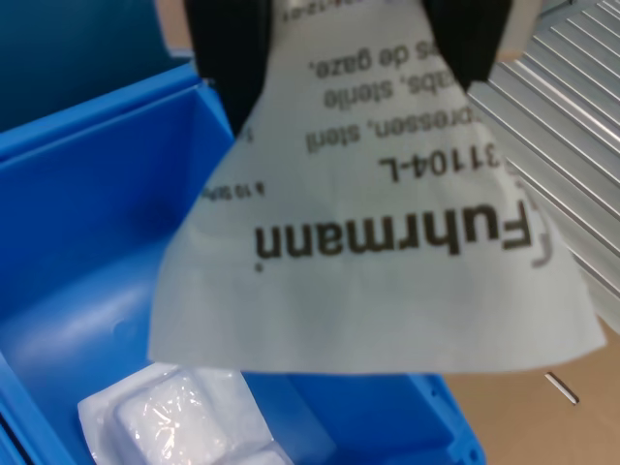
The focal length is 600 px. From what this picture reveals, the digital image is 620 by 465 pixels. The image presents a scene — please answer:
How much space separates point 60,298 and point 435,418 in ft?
0.690

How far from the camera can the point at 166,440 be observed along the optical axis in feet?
0.966

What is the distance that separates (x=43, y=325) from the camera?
325mm

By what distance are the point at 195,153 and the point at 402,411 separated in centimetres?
16.9

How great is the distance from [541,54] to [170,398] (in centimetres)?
56.3

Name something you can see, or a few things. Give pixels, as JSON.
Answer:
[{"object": "white packet", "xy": [387, 243]}]

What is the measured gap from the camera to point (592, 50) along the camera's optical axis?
27.39 inches

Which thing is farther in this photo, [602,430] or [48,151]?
[602,430]

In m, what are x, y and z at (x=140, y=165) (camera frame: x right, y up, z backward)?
(-0.089, 0.034, -0.310)

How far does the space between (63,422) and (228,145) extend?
0.541 feet

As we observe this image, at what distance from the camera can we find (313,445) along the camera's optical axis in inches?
13.44

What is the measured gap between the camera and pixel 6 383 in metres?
0.210

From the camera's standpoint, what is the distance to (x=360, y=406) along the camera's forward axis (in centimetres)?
31.0

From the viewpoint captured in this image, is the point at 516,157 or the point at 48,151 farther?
the point at 516,157

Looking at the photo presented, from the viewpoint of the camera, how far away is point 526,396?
0.412 m

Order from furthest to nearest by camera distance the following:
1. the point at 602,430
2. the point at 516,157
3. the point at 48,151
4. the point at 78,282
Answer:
the point at 516,157, the point at 602,430, the point at 78,282, the point at 48,151

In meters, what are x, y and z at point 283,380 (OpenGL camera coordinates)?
(-0.018, -0.089, -0.358)

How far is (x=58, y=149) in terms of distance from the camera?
0.255 m
